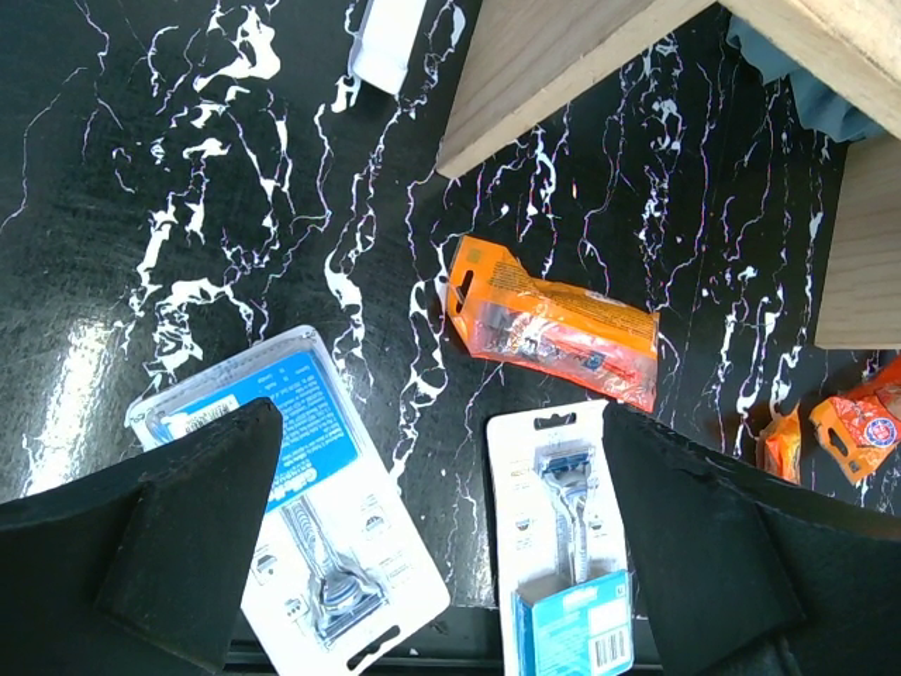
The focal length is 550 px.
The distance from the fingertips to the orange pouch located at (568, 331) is 21.7 centimeters.
